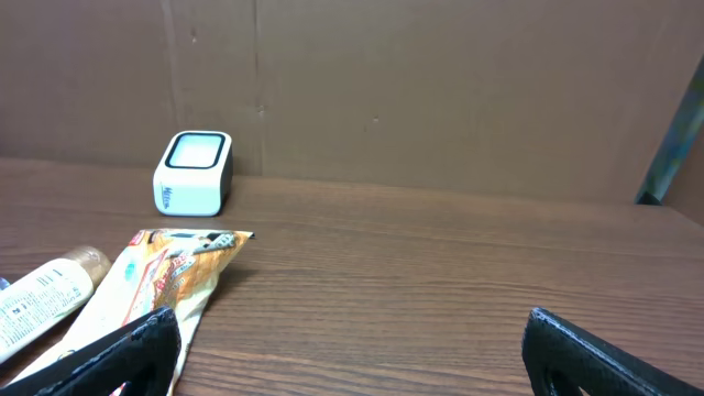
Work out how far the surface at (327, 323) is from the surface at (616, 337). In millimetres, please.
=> They're about 284 millimetres apart.
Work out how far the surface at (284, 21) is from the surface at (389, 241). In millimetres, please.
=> They're about 360 millimetres apart.
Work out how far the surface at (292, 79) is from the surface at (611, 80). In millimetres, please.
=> They're about 493 millimetres apart.
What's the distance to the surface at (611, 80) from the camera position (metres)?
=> About 0.542 metres.
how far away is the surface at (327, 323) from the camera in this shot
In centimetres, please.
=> 33.9 centimetres from the camera.
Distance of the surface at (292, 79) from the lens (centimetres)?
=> Looks like 56.9 centimetres.
